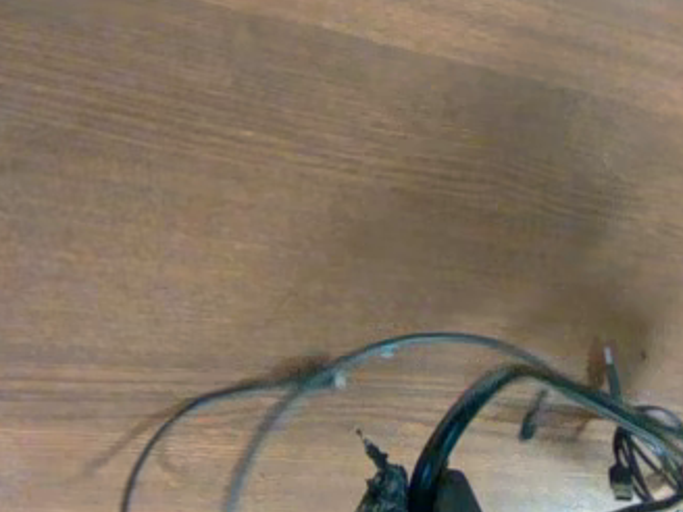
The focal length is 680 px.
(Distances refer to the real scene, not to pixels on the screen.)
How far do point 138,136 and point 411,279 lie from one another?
0.654 feet

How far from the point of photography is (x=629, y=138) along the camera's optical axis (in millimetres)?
524

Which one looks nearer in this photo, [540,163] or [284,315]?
[284,315]

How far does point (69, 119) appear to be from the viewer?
436 mm

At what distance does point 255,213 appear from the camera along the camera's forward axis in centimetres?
45.4

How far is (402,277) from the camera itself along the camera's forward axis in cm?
47.1

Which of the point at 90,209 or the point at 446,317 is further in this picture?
the point at 446,317

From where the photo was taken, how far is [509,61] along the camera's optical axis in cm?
50.7

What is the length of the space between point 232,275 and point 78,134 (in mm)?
126

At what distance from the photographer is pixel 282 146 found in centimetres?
46.3

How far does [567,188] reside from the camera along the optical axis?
50.6 centimetres

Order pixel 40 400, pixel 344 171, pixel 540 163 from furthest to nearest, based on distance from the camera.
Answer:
pixel 540 163
pixel 344 171
pixel 40 400

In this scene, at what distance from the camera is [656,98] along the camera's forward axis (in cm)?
53.4

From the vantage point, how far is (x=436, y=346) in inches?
18.56

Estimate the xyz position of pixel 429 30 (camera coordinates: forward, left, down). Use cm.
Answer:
(49.5, -6.6, -16.6)

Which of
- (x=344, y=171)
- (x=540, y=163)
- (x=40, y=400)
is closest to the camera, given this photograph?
(x=40, y=400)

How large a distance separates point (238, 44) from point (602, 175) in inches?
11.37

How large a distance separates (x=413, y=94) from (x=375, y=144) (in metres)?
0.048

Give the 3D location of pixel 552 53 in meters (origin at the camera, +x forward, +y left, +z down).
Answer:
(0.516, -0.166, -0.160)

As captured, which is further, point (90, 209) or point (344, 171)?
point (344, 171)

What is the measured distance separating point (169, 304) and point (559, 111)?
0.319 metres

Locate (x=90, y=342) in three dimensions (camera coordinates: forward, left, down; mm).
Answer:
(426, 148, 52)

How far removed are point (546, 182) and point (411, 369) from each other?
17.7cm
